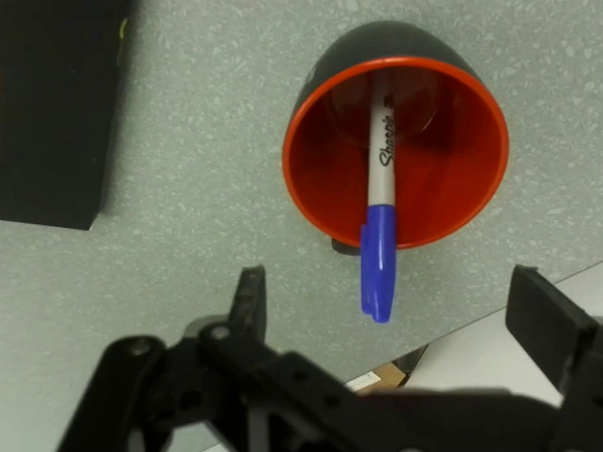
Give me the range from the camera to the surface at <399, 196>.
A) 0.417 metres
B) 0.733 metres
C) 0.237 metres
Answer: C
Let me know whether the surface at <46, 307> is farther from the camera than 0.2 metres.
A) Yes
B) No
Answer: A
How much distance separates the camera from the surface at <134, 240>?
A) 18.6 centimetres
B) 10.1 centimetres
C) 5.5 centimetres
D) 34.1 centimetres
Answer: D
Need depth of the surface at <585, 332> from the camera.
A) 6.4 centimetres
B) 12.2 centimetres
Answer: B
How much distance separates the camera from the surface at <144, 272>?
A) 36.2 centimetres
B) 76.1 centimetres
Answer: A
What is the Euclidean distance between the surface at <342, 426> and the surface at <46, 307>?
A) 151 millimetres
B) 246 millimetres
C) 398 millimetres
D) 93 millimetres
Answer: C
